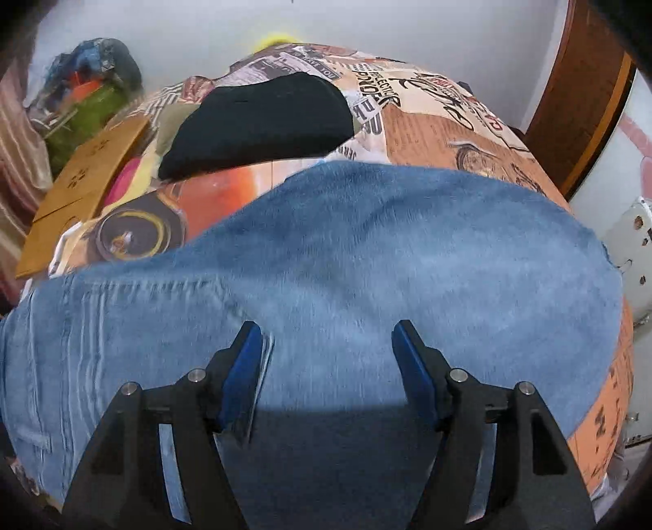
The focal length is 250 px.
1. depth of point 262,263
14.9 centimetres
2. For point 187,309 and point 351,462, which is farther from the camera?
point 187,309
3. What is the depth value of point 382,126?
28.5 centimetres
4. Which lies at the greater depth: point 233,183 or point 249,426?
point 233,183
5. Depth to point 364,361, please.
10.6 centimetres
